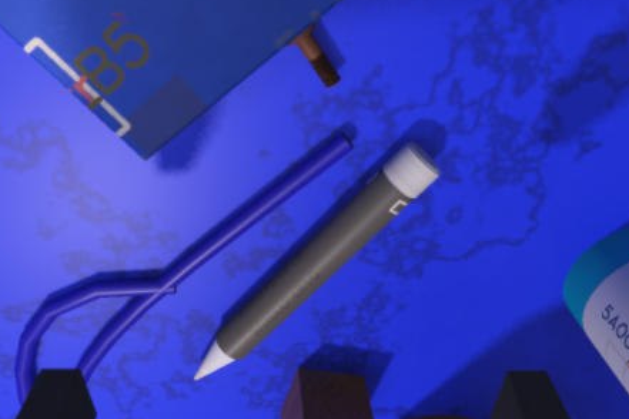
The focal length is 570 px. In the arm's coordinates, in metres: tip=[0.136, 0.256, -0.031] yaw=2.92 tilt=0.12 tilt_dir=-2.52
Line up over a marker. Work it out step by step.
Marker: pixel (323, 255)
Going straight down, the gripper lands at: (278, 233)
Gap right in the picture ≈ 0.012 m
Gap up in the picture ≈ 0.000 m
Picture right, in the arm's axes = (cos(yaw), sin(yaw)) = (cos(2.92), sin(2.92)) = (-0.976, 0.220)
Picture up, in the arm's axes = (-sin(yaw), cos(yaw)) = (-0.220, -0.976)
Move = gap right × picture right + gap up × picture up = 0.012 × (-0.976, 0.220) + 0.000 × (-0.220, -0.976) = (-0.012, 0.003) m
Target = tip + move = (0.136, 0.256) + (-0.012, 0.003) = (0.124, 0.259) m
Length of the move = √((-0.012)² + 0.003²) = 0.012 m
Lined up before moving (within 0.02 m)? 0.012 < 0.02, so yes
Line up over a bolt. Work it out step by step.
Bolt: pixel (317, 57)
Going straight down, the gripper lands at: (278, 233)
Gap right in the picture ≈ 0.010 m
Gap up in the picture ≈ 0.060 m
Picture right, in the arm's axes = (cos(yaw), sin(yaw)) = (cos(2.92), sin(2.92)) = (-0.976, 0.220)
Picture up, in the arm's axes = (-sin(yaw), cos(yaw)) = (-0.220, -0.976)
Move = gap right × picture right + gap up × picture up = 0.010 × (-0.976, 0.220) + 0.060 × (-0.220, -0.976) = (-0.023, -0.056) m
Target = tip + move = (0.136, 0.256) + (-0.023, -0.056) = (0.113, 0.200) m
Length of the move = √((-0.023)² + (-0.056)²) = 0.061 m
Lined up before moving (within 0.02 m)? 0.061 ≥ 0.02, so no
